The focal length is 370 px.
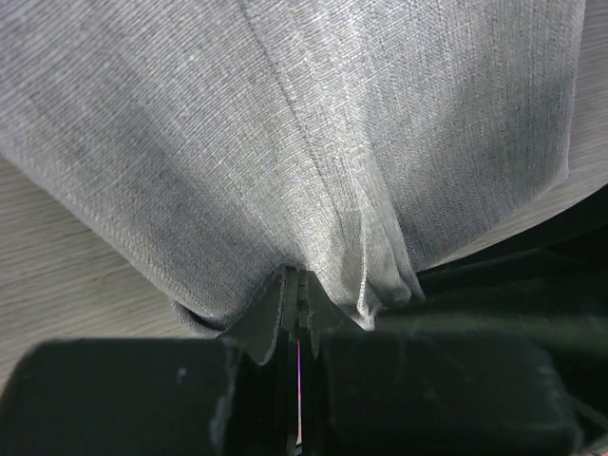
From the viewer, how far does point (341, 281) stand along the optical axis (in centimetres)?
15.4

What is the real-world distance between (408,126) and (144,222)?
98mm

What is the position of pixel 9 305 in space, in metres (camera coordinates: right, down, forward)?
(-0.095, 0.024, 0.118)

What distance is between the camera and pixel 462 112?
142 mm

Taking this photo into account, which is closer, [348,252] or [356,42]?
[356,42]

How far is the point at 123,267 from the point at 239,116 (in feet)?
0.214

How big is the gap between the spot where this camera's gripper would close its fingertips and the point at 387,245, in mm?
39

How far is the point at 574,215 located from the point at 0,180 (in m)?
0.175

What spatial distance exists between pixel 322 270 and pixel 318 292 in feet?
0.121

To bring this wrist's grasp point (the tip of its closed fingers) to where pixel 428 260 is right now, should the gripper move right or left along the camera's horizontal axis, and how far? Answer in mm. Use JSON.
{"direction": "right", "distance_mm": 61}

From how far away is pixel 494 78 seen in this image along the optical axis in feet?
0.454

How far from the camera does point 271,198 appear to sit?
0.128 m

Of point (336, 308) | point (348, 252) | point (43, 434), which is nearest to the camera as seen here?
point (43, 434)

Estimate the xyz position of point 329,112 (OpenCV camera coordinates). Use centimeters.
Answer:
(0.8, -3.8, 12.2)

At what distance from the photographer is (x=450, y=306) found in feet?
0.443

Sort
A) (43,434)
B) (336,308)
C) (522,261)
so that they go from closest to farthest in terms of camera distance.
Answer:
(43,434) < (336,308) < (522,261)

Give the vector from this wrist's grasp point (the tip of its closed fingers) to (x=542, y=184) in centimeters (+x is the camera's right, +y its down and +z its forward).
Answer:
(11.3, -3.9, 2.0)

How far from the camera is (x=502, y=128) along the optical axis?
150 millimetres

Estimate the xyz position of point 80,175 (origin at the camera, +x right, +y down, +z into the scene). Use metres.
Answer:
(-0.061, -0.015, 0.101)

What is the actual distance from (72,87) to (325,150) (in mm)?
74

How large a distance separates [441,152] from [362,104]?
1.67 inches

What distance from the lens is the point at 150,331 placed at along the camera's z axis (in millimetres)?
146

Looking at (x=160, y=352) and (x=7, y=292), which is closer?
(x=160, y=352)

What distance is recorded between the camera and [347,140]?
129 millimetres

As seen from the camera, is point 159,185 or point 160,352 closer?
point 160,352

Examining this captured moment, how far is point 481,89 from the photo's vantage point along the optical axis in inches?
5.50

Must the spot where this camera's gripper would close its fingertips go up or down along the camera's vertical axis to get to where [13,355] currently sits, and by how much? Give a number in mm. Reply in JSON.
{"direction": "down", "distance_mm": 26}
